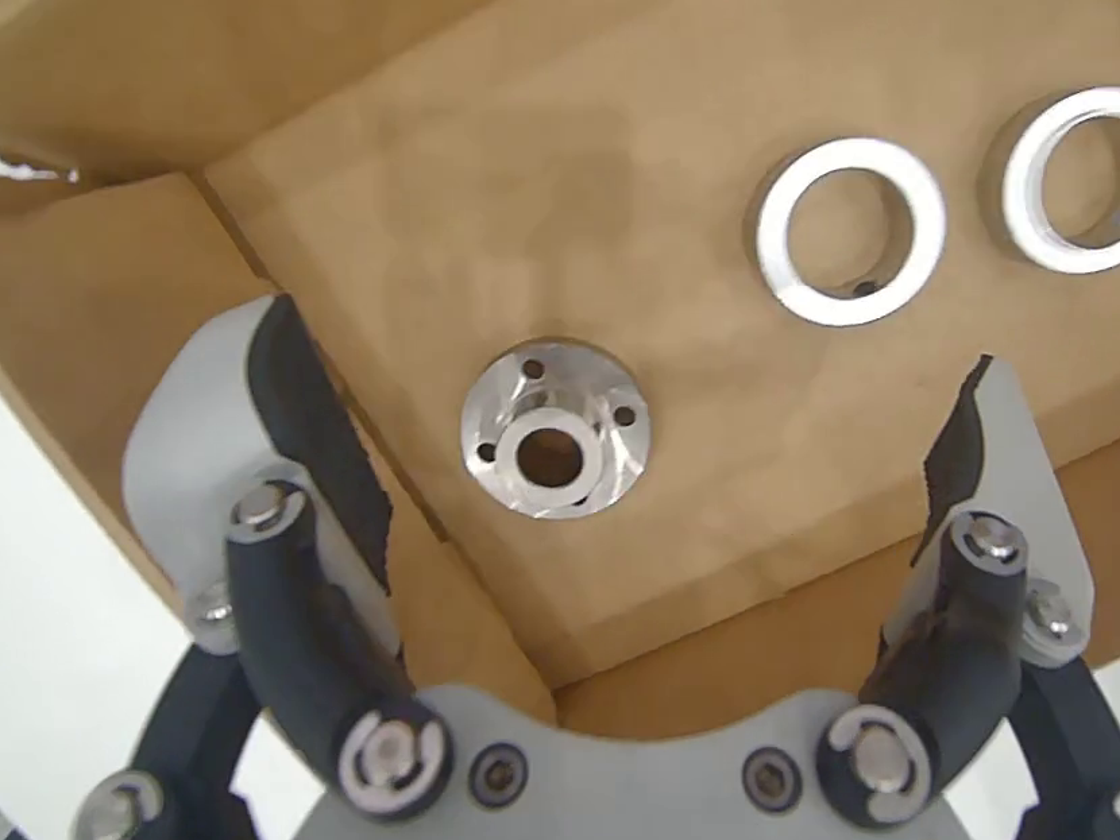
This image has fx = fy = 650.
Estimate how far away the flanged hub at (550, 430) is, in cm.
19.1
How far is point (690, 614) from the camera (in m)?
0.214
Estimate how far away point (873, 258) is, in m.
0.186
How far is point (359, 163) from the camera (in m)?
0.178
